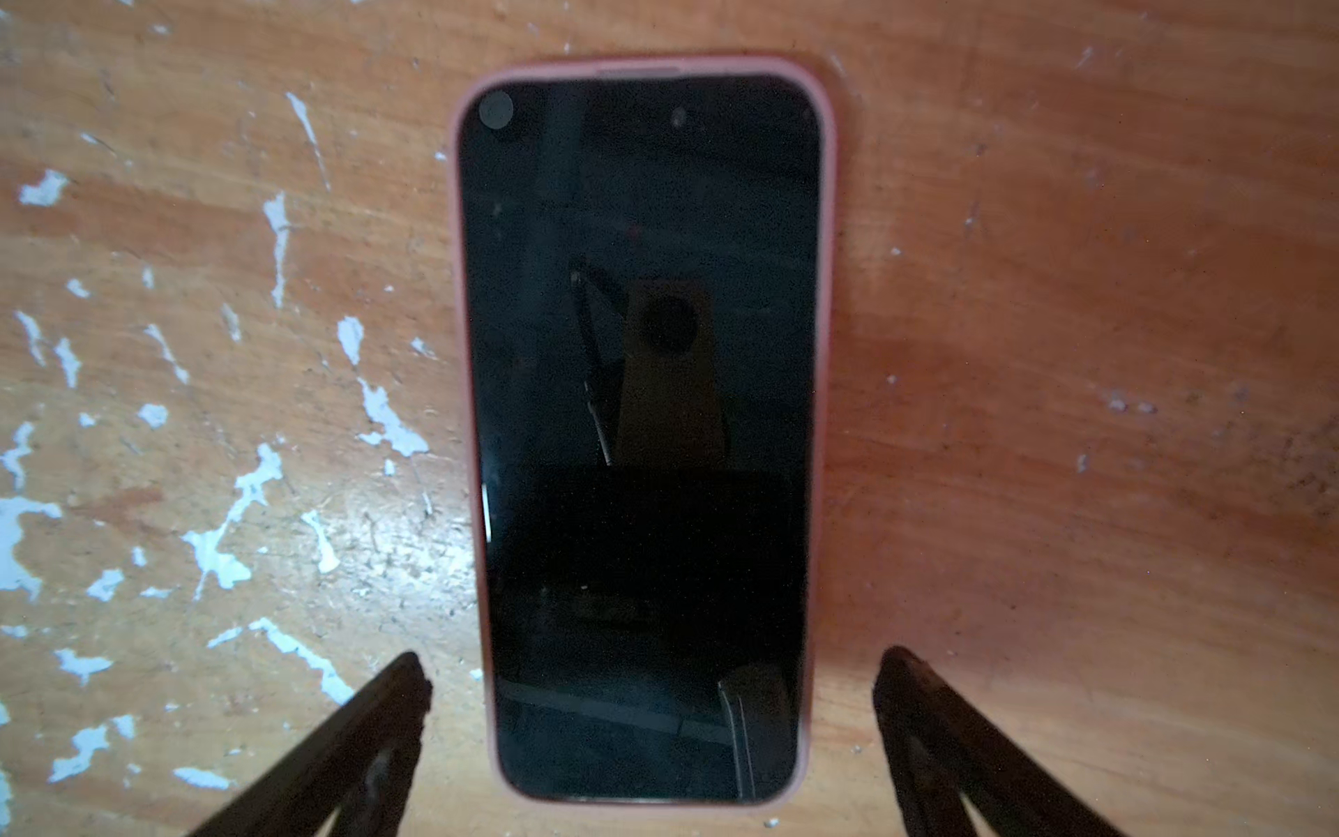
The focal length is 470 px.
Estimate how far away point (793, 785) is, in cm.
10.8
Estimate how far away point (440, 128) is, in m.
0.100
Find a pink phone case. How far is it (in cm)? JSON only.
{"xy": [694, 65], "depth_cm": 8.8}
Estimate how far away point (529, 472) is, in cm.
10.2
